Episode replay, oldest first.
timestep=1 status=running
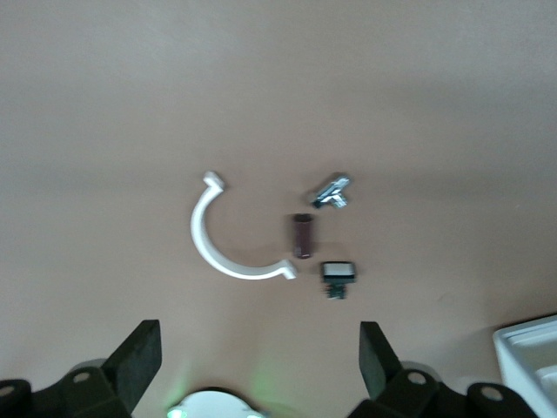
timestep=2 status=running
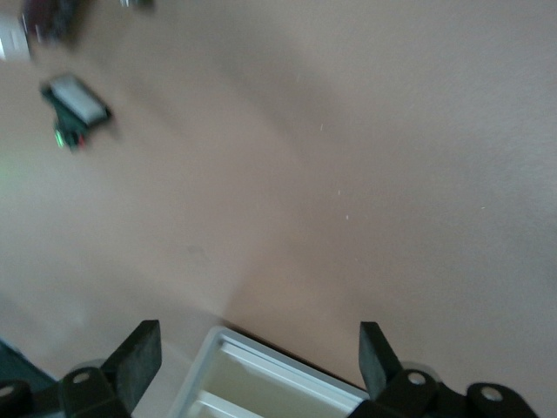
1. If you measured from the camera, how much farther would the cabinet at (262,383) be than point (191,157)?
88 mm
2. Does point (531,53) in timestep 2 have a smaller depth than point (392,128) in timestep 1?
Yes
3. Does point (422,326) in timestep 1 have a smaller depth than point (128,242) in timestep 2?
No
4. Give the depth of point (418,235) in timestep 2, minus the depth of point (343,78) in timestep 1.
-119 mm
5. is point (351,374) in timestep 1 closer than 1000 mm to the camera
Yes
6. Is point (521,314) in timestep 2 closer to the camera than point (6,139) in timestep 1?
Yes
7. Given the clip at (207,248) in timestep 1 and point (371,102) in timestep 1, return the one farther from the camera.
The clip at (207,248) in timestep 1
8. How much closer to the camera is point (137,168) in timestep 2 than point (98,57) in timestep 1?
80 mm
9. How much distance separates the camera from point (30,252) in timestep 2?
459 mm
